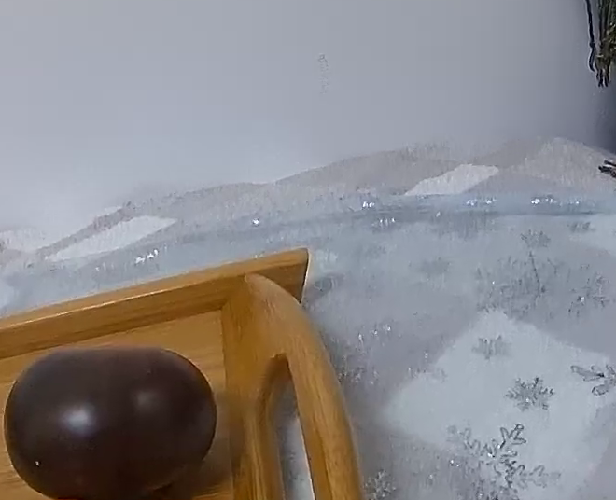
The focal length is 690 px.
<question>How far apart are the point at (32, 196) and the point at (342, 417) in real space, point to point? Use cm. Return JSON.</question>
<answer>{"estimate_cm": 44.1}</answer>
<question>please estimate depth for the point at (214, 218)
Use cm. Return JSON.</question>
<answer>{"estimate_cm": 45.8}</answer>
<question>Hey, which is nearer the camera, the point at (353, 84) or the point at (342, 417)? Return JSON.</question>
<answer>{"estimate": "point at (342, 417)"}</answer>
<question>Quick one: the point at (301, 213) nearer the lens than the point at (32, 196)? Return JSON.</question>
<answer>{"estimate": true}</answer>
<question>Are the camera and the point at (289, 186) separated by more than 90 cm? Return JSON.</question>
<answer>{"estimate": false}</answer>
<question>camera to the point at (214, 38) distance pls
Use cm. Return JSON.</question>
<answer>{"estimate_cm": 52.1}</answer>
